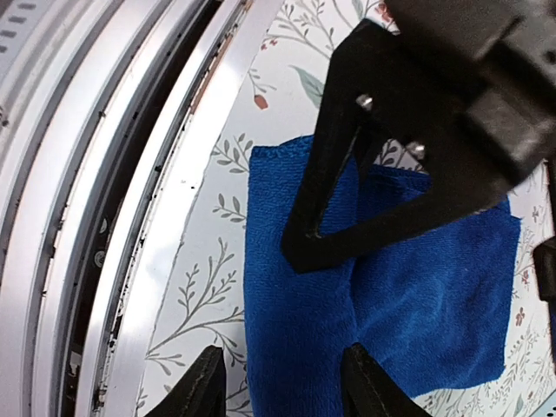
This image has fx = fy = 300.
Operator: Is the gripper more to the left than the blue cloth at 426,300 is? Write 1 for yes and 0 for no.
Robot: 1
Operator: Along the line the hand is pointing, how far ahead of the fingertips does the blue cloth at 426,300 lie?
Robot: The blue cloth at 426,300: 1.6 in.
